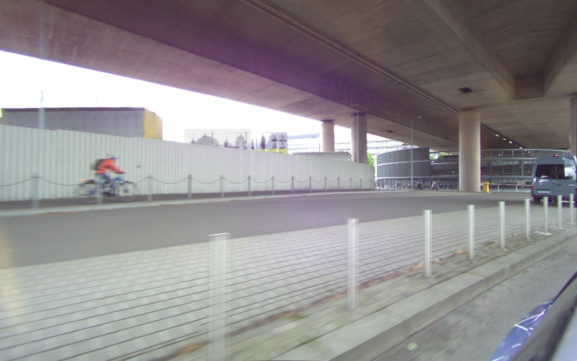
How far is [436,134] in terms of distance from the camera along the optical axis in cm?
5109

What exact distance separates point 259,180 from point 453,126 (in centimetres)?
4968

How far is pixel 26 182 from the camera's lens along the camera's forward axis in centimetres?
1055

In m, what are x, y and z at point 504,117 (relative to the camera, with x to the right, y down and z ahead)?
(27.84, -7.27, 37.83)

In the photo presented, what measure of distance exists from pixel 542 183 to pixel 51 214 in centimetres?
2162

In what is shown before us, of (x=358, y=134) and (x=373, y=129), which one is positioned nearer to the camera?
(x=358, y=134)

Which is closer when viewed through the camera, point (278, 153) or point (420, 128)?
point (278, 153)

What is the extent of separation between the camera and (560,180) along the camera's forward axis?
50.8 feet

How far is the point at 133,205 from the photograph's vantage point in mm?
9534

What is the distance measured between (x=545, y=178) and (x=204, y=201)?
696 inches

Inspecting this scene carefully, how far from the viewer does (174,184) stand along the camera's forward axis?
47.9ft

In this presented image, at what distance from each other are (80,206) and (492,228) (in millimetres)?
11708

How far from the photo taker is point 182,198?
1224 centimetres

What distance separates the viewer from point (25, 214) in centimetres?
758

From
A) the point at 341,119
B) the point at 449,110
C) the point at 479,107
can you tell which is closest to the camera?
the point at 479,107

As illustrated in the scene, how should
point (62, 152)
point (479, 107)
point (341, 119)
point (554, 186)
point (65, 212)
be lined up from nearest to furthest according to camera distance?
point (65, 212) → point (62, 152) → point (554, 186) → point (479, 107) → point (341, 119)

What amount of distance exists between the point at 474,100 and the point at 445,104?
1155 centimetres

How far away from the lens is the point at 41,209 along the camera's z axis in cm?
782

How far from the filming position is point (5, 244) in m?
5.08

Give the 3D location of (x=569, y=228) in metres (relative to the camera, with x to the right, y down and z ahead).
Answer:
(7.71, 1.34, 8.08)

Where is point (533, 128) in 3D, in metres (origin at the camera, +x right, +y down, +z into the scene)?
(37.22, -6.94, 44.54)

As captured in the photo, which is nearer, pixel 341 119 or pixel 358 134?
pixel 358 134

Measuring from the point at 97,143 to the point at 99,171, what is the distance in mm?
2885
